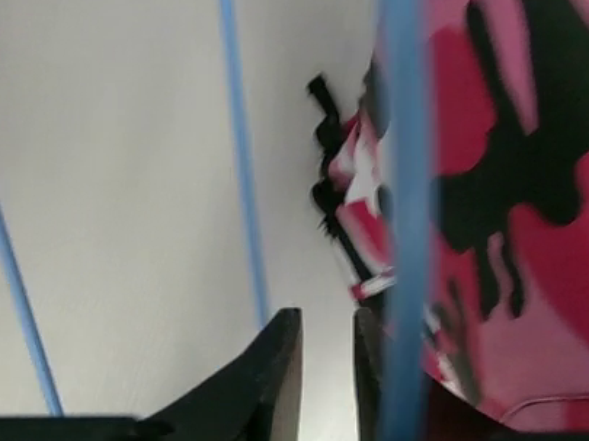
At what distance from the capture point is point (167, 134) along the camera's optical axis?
402mm

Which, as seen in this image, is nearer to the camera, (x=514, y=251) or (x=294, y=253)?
(x=514, y=251)

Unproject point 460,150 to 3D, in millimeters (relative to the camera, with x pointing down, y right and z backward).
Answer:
(-24, 57, -194)

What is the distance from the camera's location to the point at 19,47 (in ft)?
1.326

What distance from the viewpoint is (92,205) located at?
39.4cm

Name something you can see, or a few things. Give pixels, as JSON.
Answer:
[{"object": "blue hanger", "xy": [403, 118]}]

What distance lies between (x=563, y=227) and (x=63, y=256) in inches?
12.85

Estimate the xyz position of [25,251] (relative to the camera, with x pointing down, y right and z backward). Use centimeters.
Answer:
(2.1, -18.1, -38.8)

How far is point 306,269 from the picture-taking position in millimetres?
395

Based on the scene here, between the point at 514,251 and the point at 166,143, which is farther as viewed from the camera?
the point at 166,143

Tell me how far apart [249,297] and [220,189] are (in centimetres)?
7.7

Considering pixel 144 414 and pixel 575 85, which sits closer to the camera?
pixel 575 85

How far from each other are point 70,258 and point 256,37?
201mm

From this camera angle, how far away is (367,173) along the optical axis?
0.318m

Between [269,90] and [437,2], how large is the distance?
0.764 ft

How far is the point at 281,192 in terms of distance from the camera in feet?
1.316

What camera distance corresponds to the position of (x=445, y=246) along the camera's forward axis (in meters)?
0.219

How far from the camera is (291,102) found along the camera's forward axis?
0.409 metres
